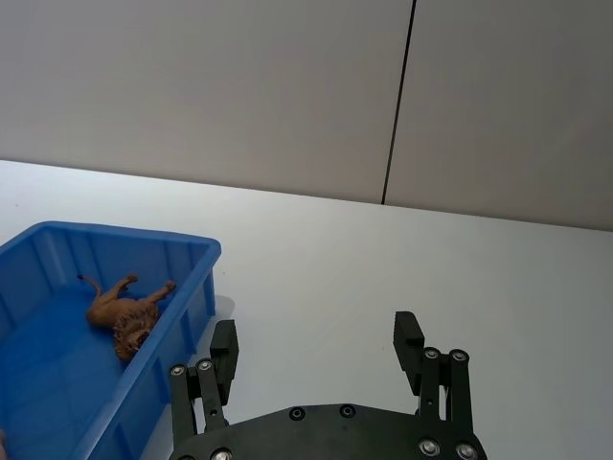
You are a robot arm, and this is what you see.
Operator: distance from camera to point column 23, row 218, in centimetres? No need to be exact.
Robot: approx. 49 cm
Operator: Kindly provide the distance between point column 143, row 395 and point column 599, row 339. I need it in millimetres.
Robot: approx. 398 mm
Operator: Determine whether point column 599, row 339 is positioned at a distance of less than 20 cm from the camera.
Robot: no
